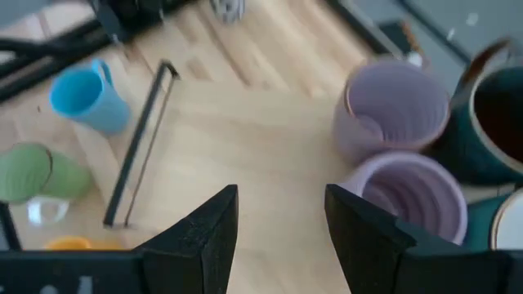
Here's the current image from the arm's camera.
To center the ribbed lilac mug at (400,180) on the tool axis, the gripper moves 4in to the right and 2in down.
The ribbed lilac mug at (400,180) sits 6in from the gripper's fingertips.
